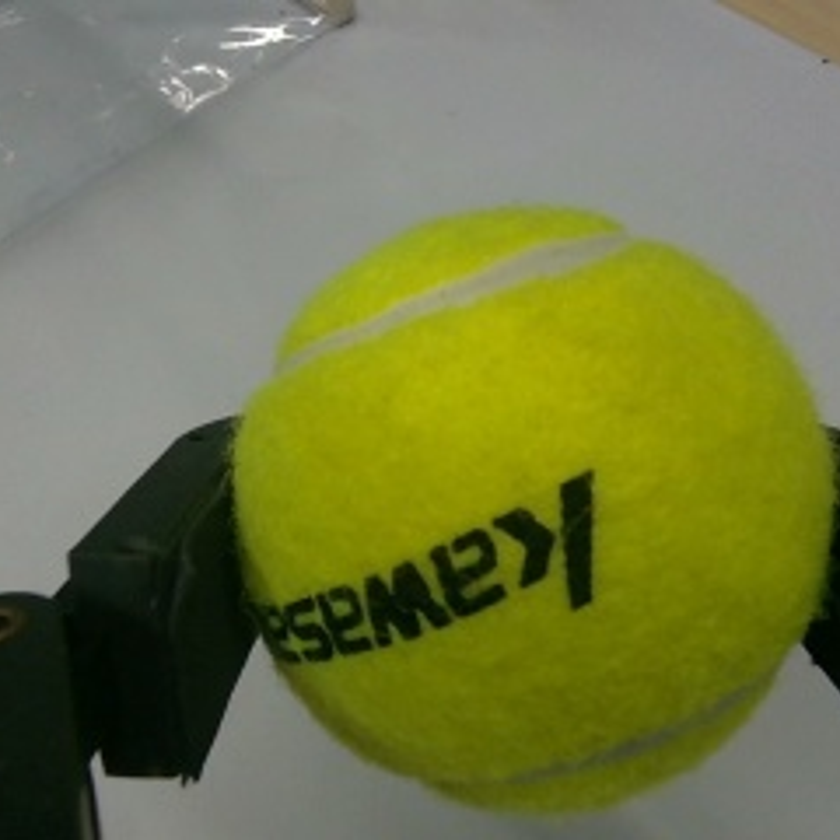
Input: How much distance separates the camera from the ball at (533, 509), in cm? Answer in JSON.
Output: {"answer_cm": 6.4}
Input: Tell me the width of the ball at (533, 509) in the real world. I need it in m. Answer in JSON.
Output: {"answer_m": 0.056}
